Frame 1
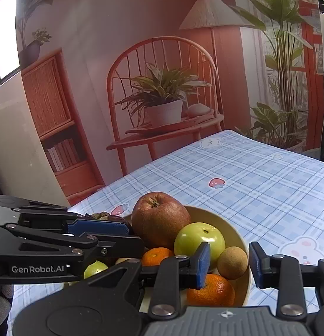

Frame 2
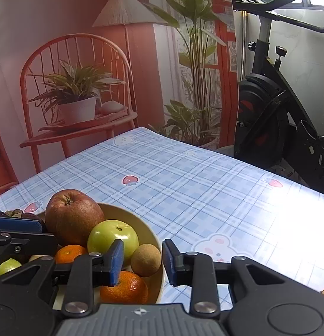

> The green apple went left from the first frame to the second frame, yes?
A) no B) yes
B) yes
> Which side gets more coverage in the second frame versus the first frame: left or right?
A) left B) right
B) right
